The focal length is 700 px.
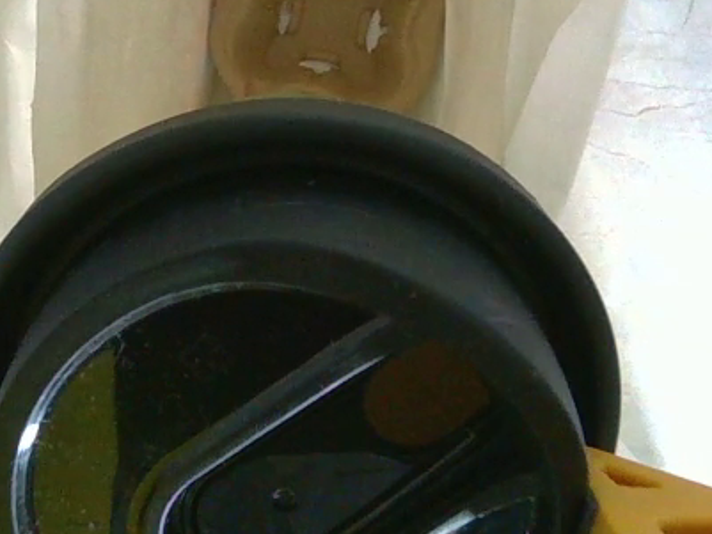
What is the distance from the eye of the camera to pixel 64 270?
86 mm

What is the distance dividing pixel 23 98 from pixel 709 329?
0.363 m

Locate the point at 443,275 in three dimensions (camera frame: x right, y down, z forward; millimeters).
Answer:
(9, 1, 79)

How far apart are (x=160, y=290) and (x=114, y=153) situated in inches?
0.90

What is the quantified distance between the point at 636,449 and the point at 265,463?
1.206 feet

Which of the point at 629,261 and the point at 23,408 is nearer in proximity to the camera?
the point at 23,408

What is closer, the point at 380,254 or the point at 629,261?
the point at 380,254

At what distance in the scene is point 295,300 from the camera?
0.080 metres

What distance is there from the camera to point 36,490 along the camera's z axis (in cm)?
8.0

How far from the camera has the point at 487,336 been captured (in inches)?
3.05

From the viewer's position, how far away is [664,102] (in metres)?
0.373

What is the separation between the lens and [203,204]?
0.082 meters

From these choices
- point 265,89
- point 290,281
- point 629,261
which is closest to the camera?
point 290,281

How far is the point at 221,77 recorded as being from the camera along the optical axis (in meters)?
0.346

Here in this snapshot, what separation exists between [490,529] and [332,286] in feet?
0.121

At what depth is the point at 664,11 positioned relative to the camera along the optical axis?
14.37 inches

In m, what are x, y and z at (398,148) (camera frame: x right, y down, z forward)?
(0.005, -0.015, 0.088)

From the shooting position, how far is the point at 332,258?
0.074 m

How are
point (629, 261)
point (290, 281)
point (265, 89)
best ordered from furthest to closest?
point (629, 261) > point (265, 89) > point (290, 281)

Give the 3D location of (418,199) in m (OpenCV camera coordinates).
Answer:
(0.008, -0.009, 0.091)

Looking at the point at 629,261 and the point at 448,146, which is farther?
the point at 629,261
